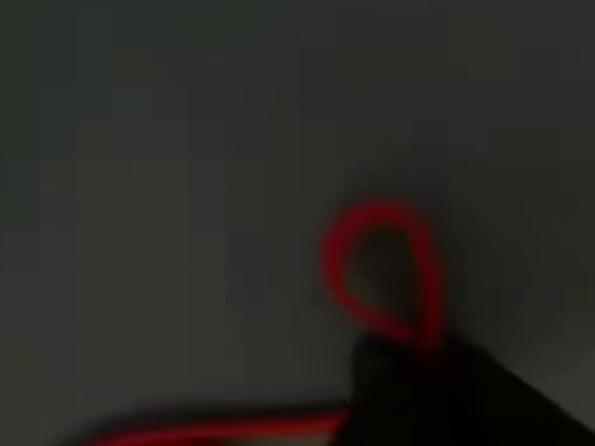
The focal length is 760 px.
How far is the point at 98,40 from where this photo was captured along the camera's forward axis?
9.3 centimetres

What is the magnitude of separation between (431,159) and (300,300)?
0.028 m

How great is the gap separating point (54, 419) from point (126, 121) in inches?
2.07

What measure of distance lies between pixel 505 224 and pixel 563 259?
1.0cm

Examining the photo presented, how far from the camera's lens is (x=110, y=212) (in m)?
0.103

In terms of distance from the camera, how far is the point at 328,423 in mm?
115

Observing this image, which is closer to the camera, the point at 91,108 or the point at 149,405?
the point at 91,108

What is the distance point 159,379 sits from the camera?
116 mm

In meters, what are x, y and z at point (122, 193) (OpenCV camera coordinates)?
(-0.023, -0.004, 0.102)

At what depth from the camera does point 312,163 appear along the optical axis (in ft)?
0.320

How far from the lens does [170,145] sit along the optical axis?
98 mm

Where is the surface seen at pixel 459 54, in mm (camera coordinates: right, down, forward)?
(20, -20, 90)

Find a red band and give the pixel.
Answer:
[384, 270]

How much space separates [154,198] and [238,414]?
1.51 inches

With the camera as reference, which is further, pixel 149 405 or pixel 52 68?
pixel 149 405

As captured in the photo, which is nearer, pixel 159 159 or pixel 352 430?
pixel 352 430

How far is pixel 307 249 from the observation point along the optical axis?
104mm

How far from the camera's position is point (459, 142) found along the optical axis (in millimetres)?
94
